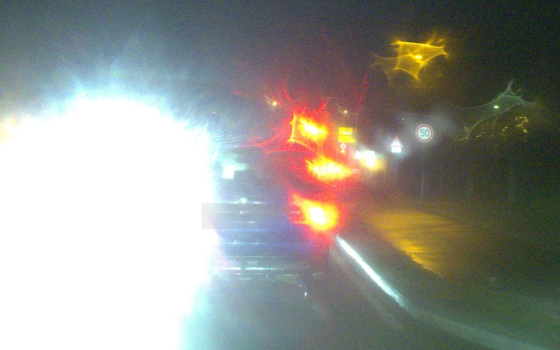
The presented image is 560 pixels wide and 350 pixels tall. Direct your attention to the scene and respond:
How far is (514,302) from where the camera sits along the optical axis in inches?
523

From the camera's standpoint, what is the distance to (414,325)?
505 inches

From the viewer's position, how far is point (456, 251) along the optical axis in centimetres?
4470

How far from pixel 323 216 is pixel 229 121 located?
4.25 feet

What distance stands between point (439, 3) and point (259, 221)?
32618 mm

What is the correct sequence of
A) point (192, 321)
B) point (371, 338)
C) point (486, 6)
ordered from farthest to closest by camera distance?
point (486, 6) > point (192, 321) > point (371, 338)

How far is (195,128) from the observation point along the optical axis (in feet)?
42.6

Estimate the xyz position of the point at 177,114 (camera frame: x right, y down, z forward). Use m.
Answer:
(-0.99, -0.58, 12.93)

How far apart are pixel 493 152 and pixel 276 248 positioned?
32.6 m

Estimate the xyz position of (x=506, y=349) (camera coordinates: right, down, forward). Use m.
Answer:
(1.84, 1.41, 10.84)

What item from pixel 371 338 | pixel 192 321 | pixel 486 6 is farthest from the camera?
pixel 486 6

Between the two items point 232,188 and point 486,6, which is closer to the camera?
point 232,188

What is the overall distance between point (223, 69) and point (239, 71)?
258 mm

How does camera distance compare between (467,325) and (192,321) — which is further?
(192,321)

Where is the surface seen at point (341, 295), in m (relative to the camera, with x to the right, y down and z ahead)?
(0.60, 1.16, 12.96)

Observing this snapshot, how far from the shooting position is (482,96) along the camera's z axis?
4461cm

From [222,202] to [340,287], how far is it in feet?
4.65

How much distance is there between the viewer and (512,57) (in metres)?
42.4

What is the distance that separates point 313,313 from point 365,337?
124 centimetres

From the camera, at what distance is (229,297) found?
1291cm

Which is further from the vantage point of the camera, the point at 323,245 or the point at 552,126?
the point at 552,126

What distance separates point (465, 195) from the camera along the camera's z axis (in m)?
44.7

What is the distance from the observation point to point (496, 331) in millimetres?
11728
